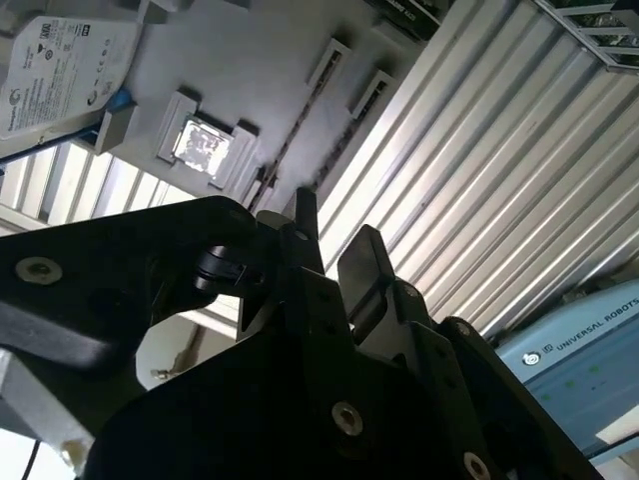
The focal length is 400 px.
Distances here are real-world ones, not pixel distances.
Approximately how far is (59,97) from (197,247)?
0.178 meters

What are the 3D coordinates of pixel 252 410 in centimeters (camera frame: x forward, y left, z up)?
(6.5, 1.1, -2.8)

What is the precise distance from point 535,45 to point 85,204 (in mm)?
372

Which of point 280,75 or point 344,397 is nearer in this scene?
point 344,397

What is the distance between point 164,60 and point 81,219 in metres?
0.160

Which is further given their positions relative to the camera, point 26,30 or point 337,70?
point 337,70

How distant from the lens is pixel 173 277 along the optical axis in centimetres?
9.5

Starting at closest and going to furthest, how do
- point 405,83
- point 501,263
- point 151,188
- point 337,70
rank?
point 337,70 < point 405,83 < point 151,188 < point 501,263

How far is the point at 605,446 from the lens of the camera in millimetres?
434

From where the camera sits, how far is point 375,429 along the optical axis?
6.4cm

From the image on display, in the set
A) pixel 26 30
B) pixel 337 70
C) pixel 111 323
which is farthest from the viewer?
pixel 337 70

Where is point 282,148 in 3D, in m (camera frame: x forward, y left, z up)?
(0.302, 0.028, 0.069)

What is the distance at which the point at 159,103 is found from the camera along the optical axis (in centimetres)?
28.6

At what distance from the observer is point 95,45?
21.7cm

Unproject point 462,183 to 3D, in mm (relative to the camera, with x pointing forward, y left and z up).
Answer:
(325, -119, 46)

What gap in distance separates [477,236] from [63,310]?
339 mm

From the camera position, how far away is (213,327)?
39.4cm

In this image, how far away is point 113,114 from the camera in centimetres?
25.8

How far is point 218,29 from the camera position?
264 millimetres

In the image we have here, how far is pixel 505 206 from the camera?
1.098ft

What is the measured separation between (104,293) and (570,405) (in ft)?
1.571

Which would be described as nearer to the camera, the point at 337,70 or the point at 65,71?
the point at 65,71

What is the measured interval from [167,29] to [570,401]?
1.625 feet
